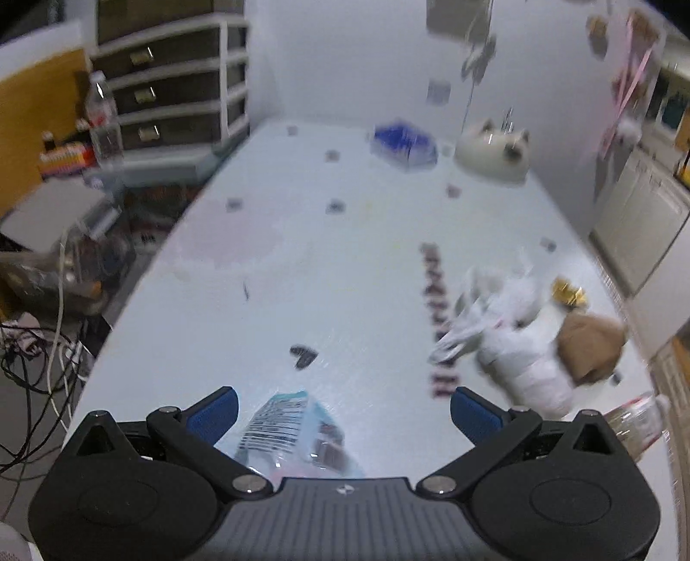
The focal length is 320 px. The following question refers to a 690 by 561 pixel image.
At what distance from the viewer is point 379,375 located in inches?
11.27

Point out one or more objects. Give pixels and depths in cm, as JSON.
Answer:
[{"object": "small light-blue wrapper", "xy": [298, 432], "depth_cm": 19.1}]

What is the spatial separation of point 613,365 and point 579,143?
743mm

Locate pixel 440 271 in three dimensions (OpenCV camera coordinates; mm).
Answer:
(120, -55, 385)

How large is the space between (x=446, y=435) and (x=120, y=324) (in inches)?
13.54

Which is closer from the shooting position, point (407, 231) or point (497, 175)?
point (407, 231)

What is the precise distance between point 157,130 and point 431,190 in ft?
1.871

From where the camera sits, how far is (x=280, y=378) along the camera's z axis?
10.81 inches

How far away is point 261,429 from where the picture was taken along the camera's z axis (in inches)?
7.64

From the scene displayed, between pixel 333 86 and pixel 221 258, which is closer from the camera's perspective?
pixel 221 258

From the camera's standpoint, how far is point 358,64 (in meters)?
0.593

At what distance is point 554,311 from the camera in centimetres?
36.4

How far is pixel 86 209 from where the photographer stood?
0.426 m

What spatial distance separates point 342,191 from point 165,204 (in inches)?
15.02

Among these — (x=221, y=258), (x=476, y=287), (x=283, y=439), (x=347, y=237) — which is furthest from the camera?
(x=347, y=237)

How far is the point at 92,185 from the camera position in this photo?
47.4 cm

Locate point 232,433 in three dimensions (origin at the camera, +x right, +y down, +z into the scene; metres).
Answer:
(-0.090, 0.096, 0.238)

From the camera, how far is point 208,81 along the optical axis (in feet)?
1.497
